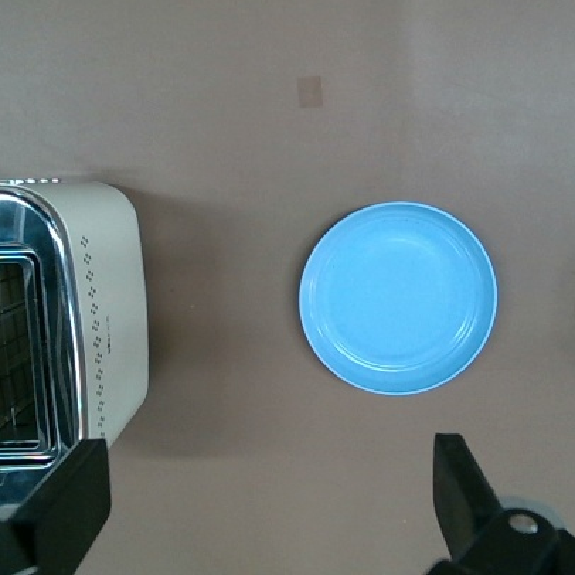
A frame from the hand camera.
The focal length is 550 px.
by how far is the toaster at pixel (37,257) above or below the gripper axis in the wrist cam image 0.032 m up
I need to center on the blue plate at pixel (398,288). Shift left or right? Right
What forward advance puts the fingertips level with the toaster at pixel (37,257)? Approx. 0.222 m
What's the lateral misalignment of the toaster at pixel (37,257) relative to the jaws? 0.182 m left
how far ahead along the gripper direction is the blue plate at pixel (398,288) Approx. 0.399 m
